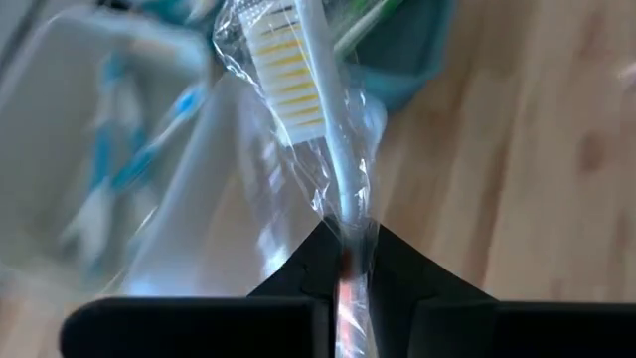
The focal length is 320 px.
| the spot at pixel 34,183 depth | 260 mm. |
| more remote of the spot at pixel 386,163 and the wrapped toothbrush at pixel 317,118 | The spot at pixel 386,163. |
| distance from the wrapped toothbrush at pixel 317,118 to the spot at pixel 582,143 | 297 mm. |
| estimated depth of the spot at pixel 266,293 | 60 mm. |
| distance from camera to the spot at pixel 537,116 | 281 mm. |
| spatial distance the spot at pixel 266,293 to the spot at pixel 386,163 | 234 mm. |
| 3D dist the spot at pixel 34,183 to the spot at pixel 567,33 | 488 mm. |
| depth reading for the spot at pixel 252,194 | 279 mm. |
